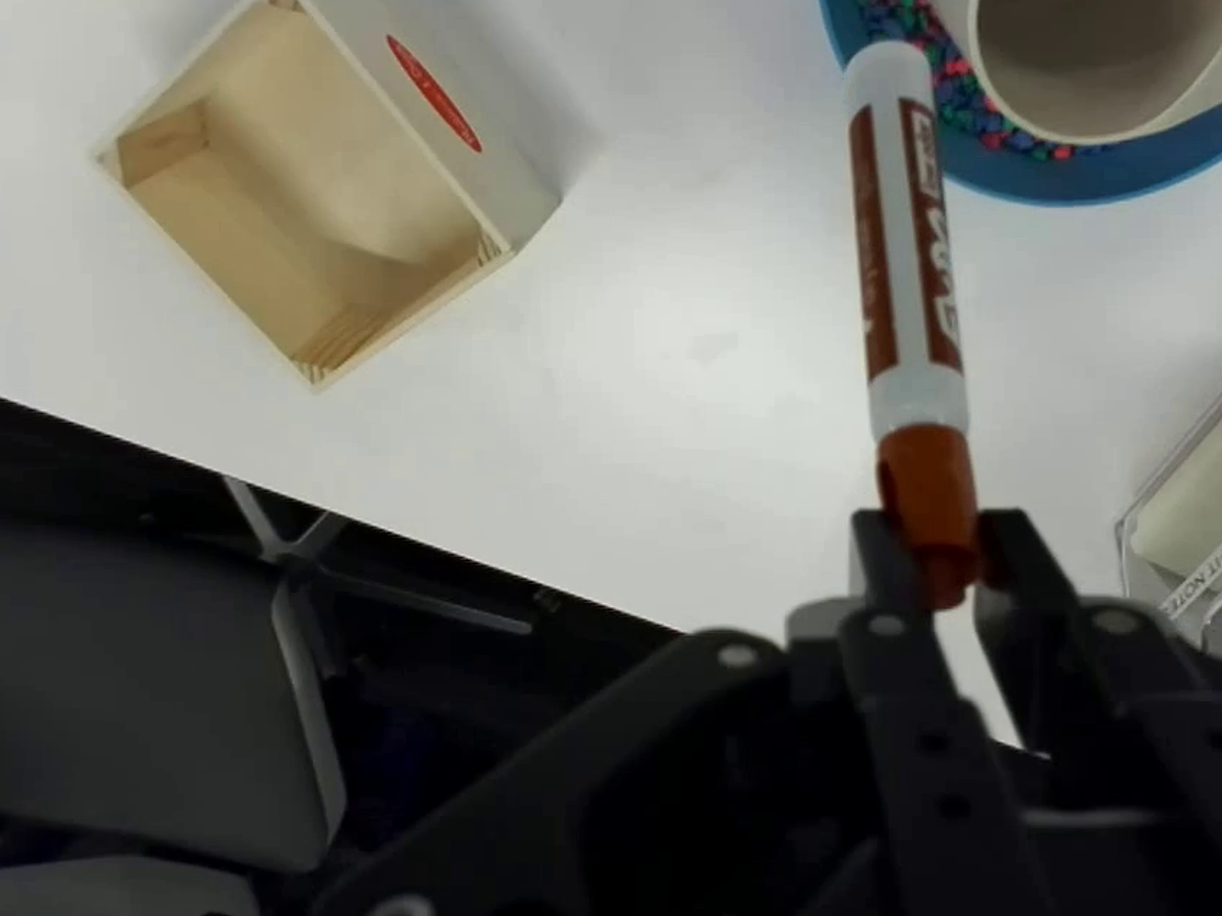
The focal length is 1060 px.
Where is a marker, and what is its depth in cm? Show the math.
Pixel: (908, 263)
Edges: (865, 329), (957, 321)
Size in the image = √((957 - 865)² + (329 - 321)²) = 92 px
Physical size ≈ 1.6 cm
Depth = focal length · physical size / size in the image = 1060 · 1.6 / 92 = 18.4 cm
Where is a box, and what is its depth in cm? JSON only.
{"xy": [325, 162], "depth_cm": 48.9}
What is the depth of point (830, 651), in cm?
13.2
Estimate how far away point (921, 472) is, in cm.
16.8
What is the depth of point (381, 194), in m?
0.493
